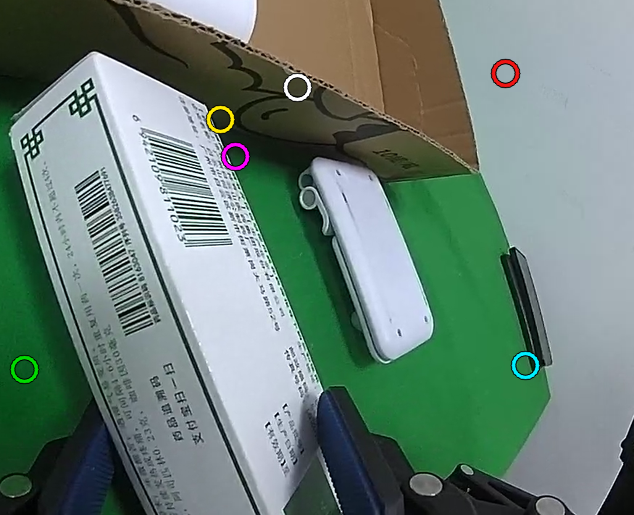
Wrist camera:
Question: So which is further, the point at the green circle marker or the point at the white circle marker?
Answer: the point at the white circle marker

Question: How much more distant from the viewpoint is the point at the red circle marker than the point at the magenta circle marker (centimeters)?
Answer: about 46.5 cm

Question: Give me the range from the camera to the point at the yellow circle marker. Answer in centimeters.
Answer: about 18.3 cm

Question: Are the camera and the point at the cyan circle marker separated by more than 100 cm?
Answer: no

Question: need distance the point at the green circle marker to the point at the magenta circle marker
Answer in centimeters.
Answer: about 13.6 cm

